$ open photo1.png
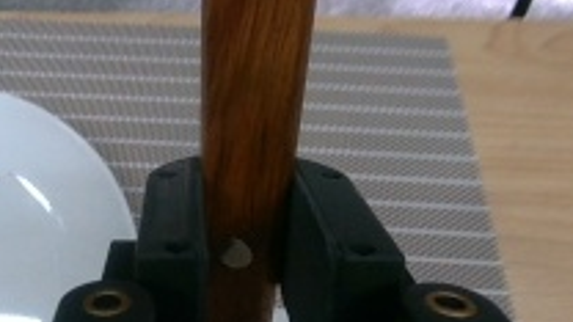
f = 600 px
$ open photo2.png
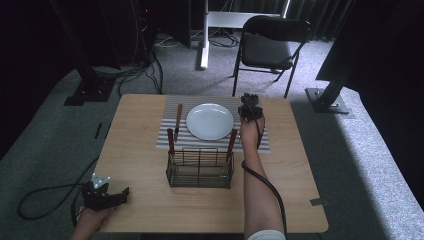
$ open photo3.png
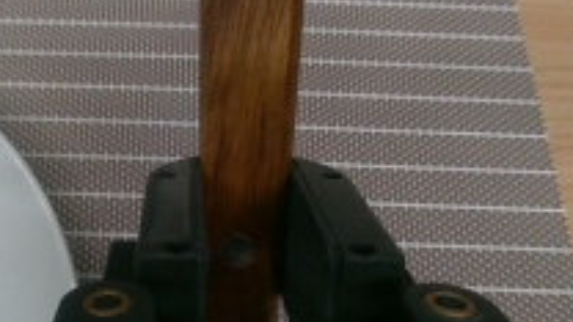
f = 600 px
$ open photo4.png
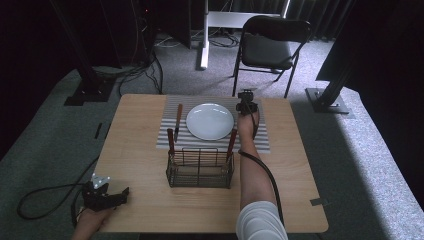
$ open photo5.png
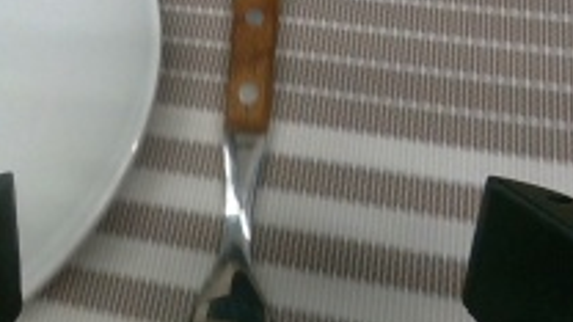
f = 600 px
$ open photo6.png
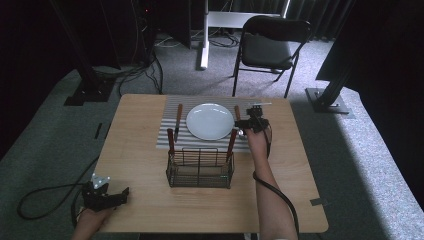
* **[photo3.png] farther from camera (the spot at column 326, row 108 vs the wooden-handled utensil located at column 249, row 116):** The spot at column 326, row 108.
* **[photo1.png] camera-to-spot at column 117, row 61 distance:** 11.5in.
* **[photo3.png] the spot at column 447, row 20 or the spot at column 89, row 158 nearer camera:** The spot at column 89, row 158.
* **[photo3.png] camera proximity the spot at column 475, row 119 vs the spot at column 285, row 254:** The spot at column 285, row 254.
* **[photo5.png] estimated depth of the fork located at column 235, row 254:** 6.6in.
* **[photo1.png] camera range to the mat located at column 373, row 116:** 11.5in.
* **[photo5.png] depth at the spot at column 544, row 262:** 3.4in.
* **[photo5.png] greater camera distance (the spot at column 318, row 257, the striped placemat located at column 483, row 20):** The striped placemat located at column 483, row 20.
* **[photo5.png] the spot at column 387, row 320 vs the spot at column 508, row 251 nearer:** The spot at column 508, row 251.
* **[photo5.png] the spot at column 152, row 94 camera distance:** 6.7in.
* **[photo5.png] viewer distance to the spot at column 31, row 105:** 7.2in.
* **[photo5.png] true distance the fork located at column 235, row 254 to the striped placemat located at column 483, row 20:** 4.3in.
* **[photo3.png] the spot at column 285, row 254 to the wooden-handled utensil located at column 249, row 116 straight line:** 0.9in.
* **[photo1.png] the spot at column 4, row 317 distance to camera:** 8.3in.
